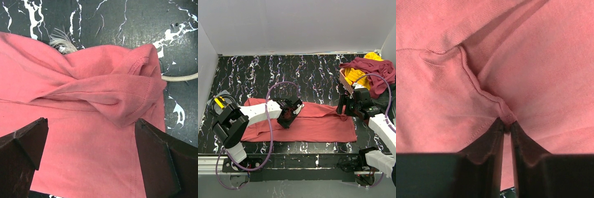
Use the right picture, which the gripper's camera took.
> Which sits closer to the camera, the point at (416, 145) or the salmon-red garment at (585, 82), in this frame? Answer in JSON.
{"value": "salmon-red garment at (585, 82)"}
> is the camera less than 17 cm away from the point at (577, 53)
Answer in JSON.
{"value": true}
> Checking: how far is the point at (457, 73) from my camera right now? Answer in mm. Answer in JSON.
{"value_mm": 113}
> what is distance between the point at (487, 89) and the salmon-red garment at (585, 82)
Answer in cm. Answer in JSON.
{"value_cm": 6.7}
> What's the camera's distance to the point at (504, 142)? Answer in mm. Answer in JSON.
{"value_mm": 154}
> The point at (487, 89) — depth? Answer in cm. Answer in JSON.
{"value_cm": 12.3}
